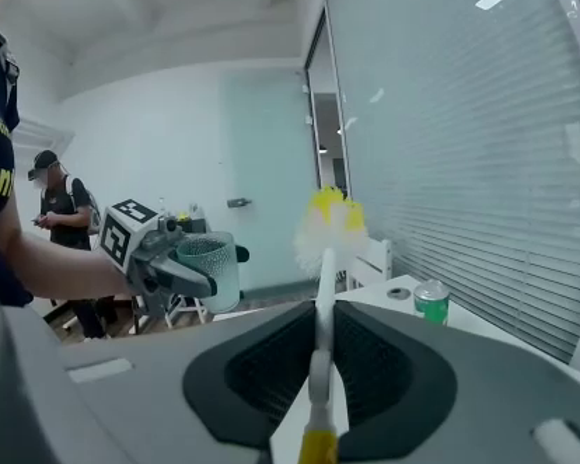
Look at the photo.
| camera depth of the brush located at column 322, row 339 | 106 mm |
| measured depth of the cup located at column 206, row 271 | 256 mm |
